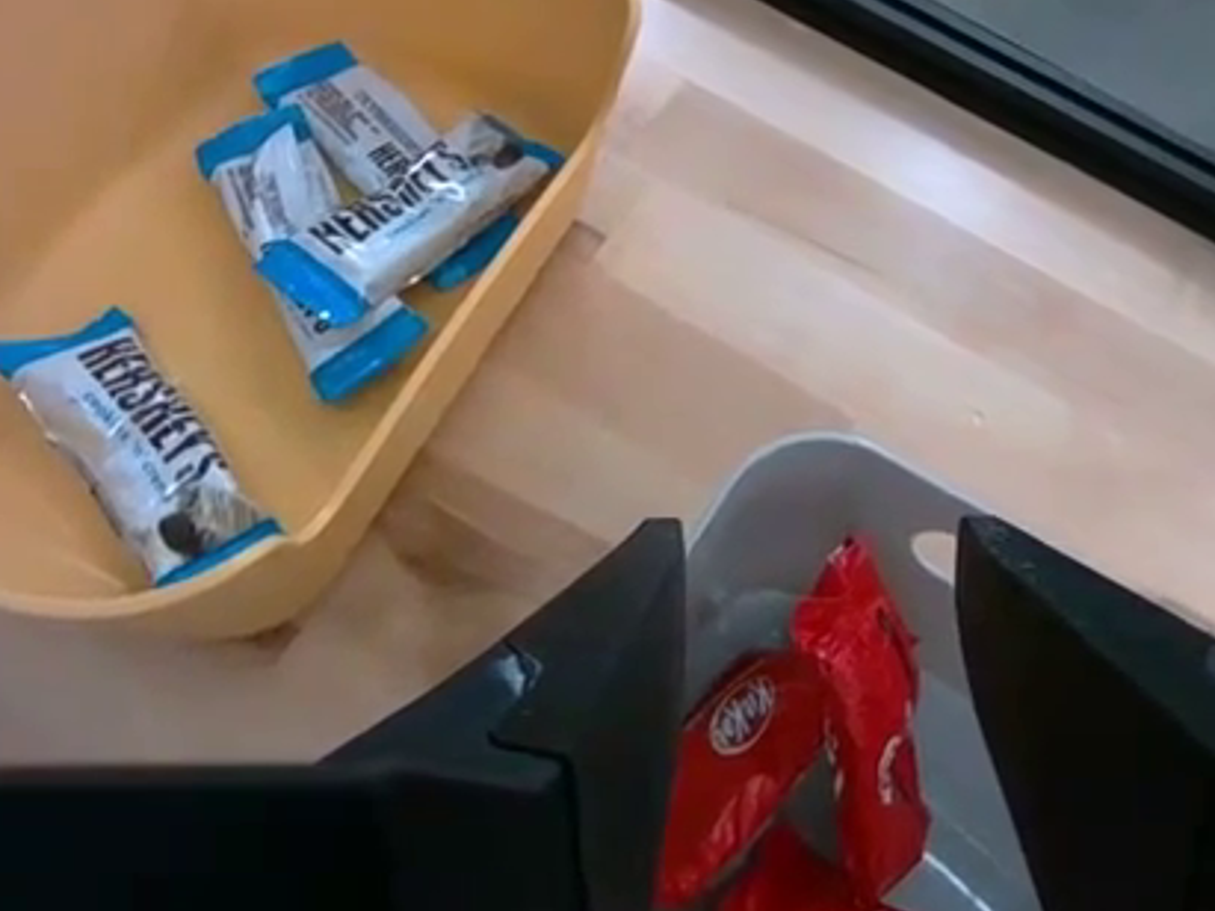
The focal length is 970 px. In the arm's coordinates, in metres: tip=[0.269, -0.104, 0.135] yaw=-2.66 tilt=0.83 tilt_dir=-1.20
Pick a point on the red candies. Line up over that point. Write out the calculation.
Red candies: pixel (790, 740)
Going straight down, the gripper lands at: (737, 730)
Gap right in the picture: about 0.012 m
Gap up in the picture: about -0.002 m
Picture right, in the arm's axes = (cos(yaw), sin(yaw)) = (cos(-2.66), sin(-2.66)) = (-0.886, -0.463)
Picture up, in the arm's axes = (-sin(yaw), cos(yaw)) = (0.463, -0.886)
Move = gap right * picture right + gap up * picture up = 0.012 * (-0.886, -0.463) + (-0.002) * (0.463, -0.886) = (-0.012, -0.004) m
New position = tip + move = (0.269, -0.104) + (-0.012, -0.004) = (0.257, -0.108) m
Length of the move = sqrt((-0.012)^2 + (-0.004)^2) = 0.013 m
Lined up before moving (within 0.02 m)? 0.013 < 0.02, so yes
